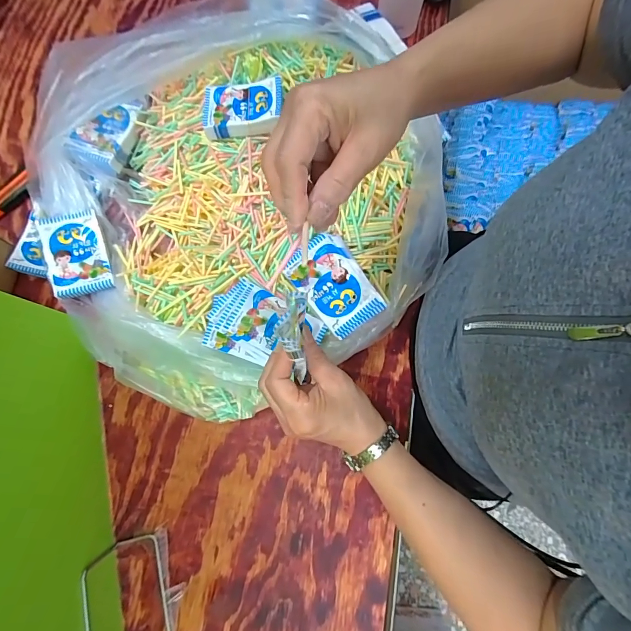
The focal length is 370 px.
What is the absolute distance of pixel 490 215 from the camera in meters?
0.778

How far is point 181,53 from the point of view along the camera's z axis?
488 millimetres

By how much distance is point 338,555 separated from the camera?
454 millimetres

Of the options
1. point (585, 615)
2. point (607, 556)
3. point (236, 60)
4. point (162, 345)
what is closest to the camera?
point (607, 556)

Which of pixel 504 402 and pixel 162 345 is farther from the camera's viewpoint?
pixel 162 345

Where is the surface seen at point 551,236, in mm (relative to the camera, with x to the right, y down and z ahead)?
(142, -48, 226)

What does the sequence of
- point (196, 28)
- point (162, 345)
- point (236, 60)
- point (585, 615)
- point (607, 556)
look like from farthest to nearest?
point (236, 60)
point (196, 28)
point (162, 345)
point (585, 615)
point (607, 556)

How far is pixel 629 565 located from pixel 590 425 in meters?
0.062

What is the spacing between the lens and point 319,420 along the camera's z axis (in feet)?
1.009

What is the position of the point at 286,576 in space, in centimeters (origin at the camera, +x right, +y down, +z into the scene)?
(-3.4, 30.1, 44.7)

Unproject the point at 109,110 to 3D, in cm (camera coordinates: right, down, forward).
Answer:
(-29.8, -29.7, 51.9)

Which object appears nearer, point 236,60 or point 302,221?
point 302,221

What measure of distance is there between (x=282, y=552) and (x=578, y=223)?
448 millimetres

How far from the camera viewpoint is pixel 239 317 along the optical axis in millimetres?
416

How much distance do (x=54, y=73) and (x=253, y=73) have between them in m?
0.260

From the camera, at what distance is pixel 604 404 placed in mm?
192

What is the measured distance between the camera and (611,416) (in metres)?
0.190

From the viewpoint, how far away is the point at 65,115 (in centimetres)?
49.7

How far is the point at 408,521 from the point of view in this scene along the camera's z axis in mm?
320

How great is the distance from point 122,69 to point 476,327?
55.7cm

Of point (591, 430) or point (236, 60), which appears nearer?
point (591, 430)

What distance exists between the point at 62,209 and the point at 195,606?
0.529m

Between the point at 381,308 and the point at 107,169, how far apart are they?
16.77 inches
